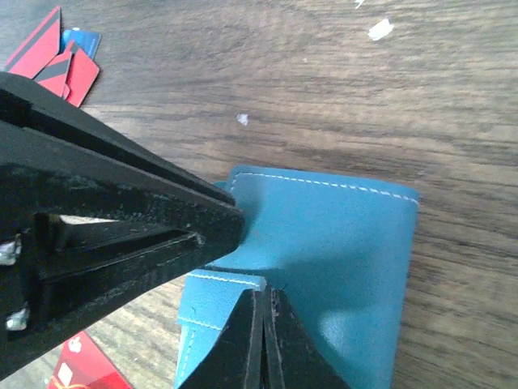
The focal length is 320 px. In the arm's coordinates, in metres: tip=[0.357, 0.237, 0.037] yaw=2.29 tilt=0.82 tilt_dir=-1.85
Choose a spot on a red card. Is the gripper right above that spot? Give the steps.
Red card: pixel (36, 52)
Where the gripper would land: (294, 301)
Error right in the image ≈ -0.223 m
Error up in the image ≈ 0.182 m
Image right, in the arm's axes = (cos(yaw), sin(yaw)) = (cos(2.29), sin(2.29)) = (-0.659, 0.752)
Image up, in the arm's axes = (-sin(yaw), cos(yaw)) = (-0.752, -0.659)
Move = error right × image right + error up × image up = -0.223 × (-0.659, 0.752) + 0.182 × (-0.752, -0.659) = (0.010, -0.288) m
Goal = tip + move = (0.357, 0.237) + (0.010, -0.288) = (0.367, -0.051) m
Distance to move = √(0.010² + (-0.288)²) = 0.288 m
Lined up (within 0.02 m)? 0.288 ≥ 0.02, so no
